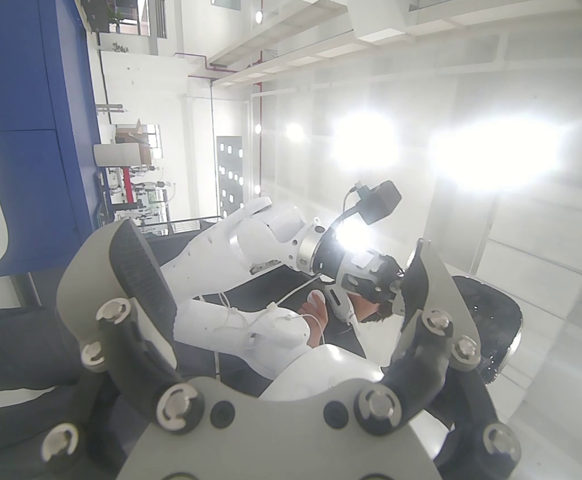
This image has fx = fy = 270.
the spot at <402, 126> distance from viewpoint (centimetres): 542
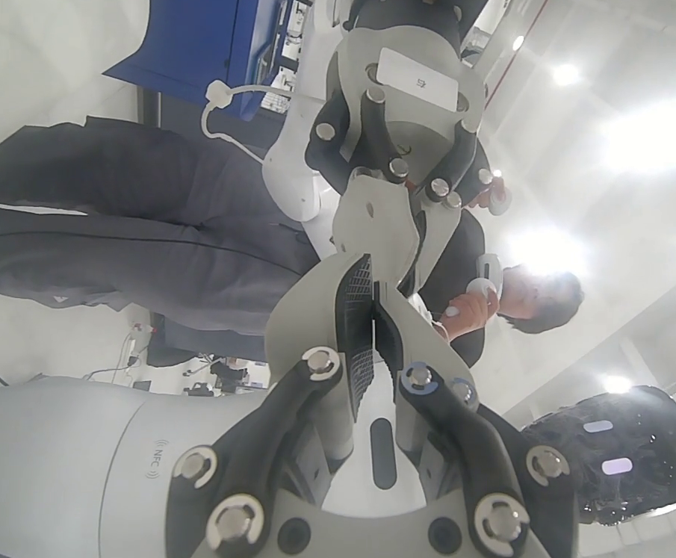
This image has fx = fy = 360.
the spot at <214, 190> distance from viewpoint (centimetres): 76
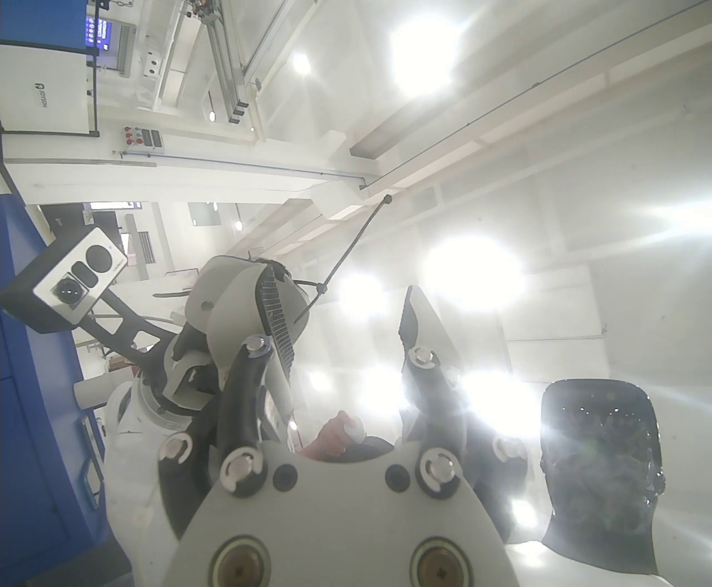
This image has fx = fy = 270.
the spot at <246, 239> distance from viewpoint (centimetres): 782
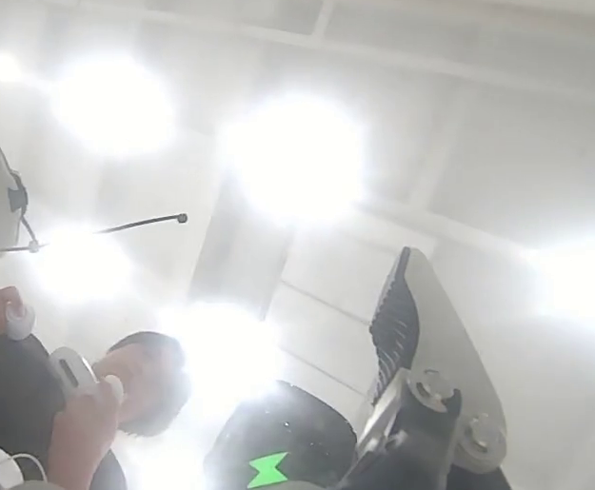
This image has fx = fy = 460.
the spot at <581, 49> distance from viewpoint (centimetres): 460
